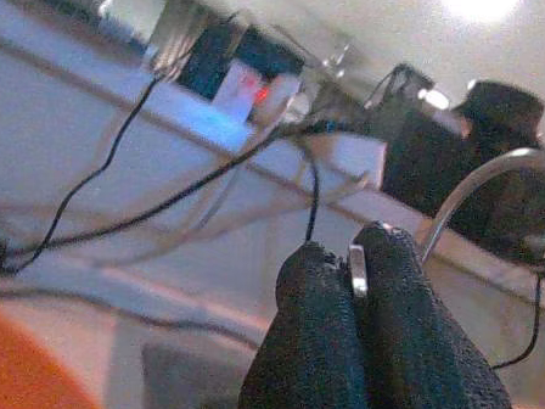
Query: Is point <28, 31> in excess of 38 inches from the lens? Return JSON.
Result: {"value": false}
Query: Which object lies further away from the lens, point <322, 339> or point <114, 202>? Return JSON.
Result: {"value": "point <114, 202>"}
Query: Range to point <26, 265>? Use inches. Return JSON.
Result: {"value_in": 18.7}
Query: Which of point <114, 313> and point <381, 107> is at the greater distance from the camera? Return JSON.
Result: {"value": "point <381, 107>"}
